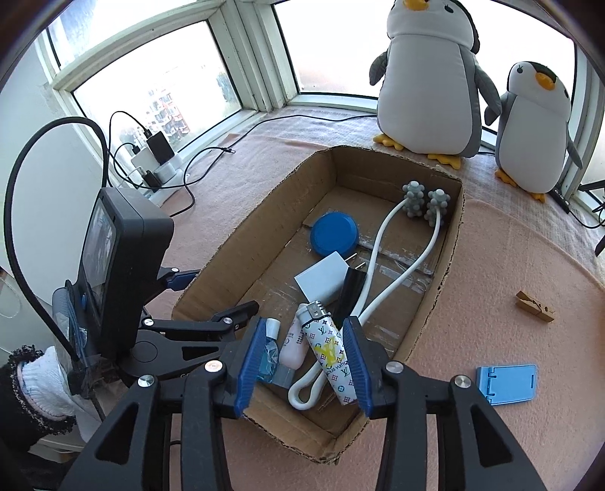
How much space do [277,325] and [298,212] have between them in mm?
129

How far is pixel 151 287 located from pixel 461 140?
39.1 cm

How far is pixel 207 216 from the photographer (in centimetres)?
33.0

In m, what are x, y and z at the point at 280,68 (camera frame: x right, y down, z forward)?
(-0.059, -0.482, 0.431)

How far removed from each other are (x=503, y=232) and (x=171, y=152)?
0.573m

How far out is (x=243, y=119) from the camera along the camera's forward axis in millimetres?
511

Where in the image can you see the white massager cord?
(370, 272)

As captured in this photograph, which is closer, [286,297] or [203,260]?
[286,297]

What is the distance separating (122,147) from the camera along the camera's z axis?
12.38 inches

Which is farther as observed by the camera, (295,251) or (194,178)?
(194,178)

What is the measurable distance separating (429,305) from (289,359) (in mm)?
111

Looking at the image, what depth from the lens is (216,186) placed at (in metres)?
0.372

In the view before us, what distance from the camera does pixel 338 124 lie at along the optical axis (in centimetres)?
41.1

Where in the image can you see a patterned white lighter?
(328,349)

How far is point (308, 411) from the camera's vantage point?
0.160 metres

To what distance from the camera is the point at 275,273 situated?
24.3cm

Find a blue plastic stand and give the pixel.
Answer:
(507,383)

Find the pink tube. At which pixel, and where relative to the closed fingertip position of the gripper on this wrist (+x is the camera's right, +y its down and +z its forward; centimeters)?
[294,342], offset (-0.8, 2.5, 4.5)

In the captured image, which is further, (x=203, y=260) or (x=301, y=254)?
(x=203, y=260)

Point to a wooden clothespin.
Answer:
(535, 307)

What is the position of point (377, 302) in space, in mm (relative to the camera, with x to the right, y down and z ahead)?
(57, 31, 172)

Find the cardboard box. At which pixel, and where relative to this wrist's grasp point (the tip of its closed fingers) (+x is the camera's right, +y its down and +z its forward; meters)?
(242, 230), offset (-0.058, -0.066, 0.081)

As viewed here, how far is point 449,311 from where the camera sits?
18.2 centimetres
